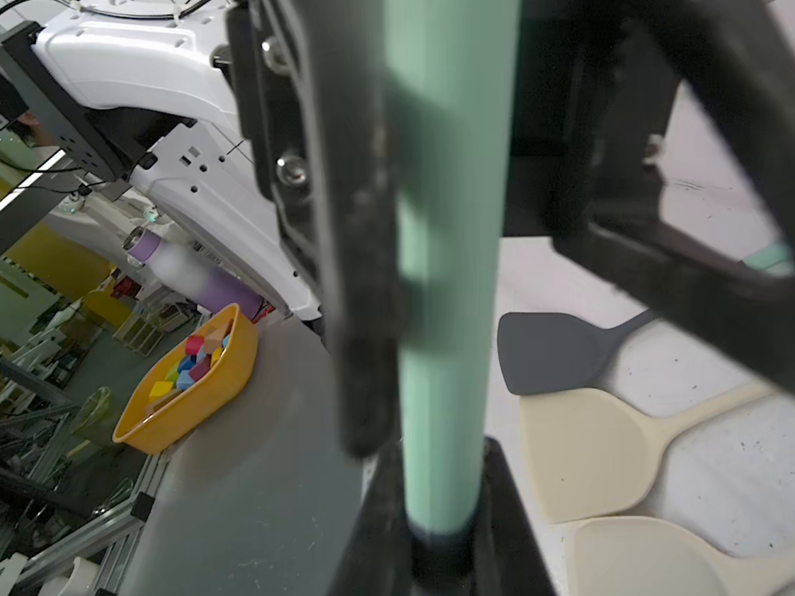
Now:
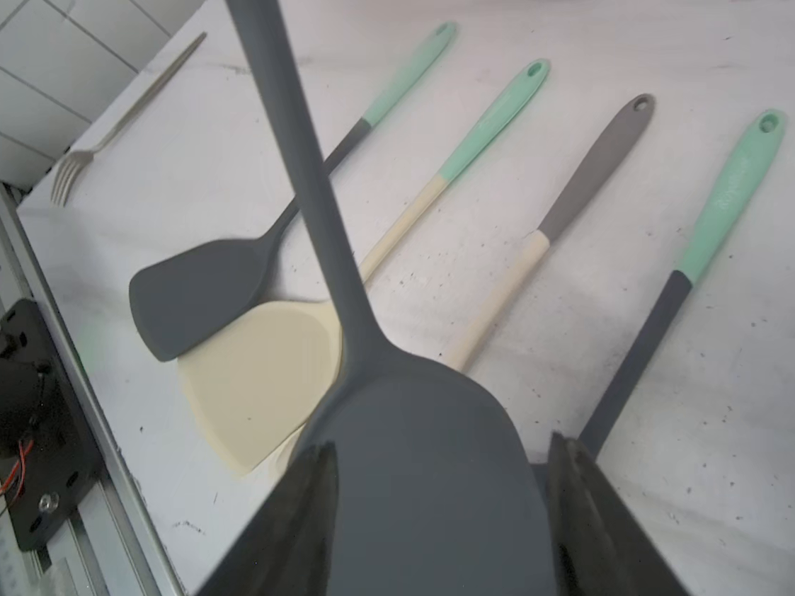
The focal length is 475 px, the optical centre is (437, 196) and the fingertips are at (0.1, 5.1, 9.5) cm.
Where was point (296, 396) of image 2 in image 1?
[608, 488]
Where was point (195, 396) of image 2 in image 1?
[527, 436]
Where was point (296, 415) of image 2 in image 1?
[605, 504]
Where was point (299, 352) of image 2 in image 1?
[619, 453]
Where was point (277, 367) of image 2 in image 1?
[595, 452]
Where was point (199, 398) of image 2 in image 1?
[530, 439]
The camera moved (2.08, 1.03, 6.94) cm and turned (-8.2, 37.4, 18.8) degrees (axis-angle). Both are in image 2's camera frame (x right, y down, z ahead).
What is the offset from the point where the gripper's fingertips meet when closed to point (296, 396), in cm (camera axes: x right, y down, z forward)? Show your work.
Match in image 1: (608, 488)
Lens distortion: small, but non-square pixels can throw off triangulation
Depth by eye ≈ 29.7 cm
Right of the camera ≈ -8.8 cm
Down from the camera ≈ 11.6 cm
Offset = (right, down, depth) - fingertips = (-8.8, 11.6, 29.7) - (0.1, 5.1, 9.5) = (-8.9, 6.5, 20.2) cm
Would closing now pinch that exact spot? no
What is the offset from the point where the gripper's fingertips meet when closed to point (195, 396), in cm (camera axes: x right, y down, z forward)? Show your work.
Match in image 1: (527, 436)
Lens distortion: small, but non-square pixels can throw off triangulation
Depth by eye ≈ 29.5 cm
Right of the camera ≈ -15.0 cm
Down from the camera ≈ 11.6 cm
Offset = (right, down, depth) - fingertips = (-15.0, 11.6, 29.5) - (0.1, 5.1, 9.5) = (-15.1, 6.5, 20.0) cm
Would closing now pinch that exact spot? no
